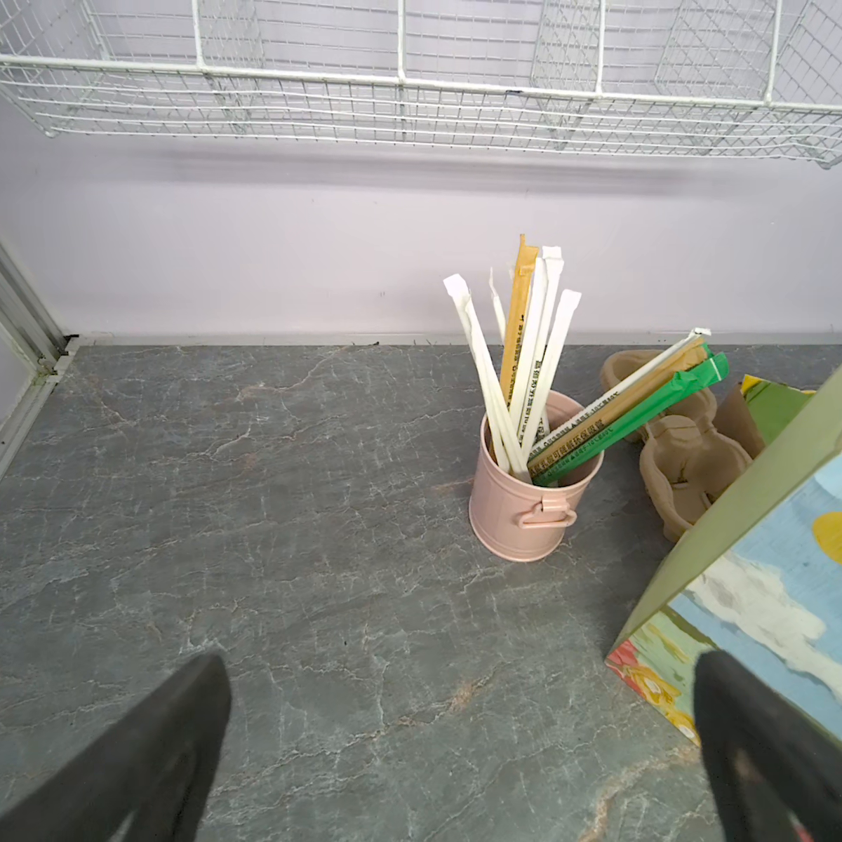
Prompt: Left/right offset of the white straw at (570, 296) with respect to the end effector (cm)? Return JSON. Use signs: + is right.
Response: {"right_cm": 9.3}

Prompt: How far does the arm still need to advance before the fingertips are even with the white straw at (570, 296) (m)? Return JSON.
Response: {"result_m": 0.288}

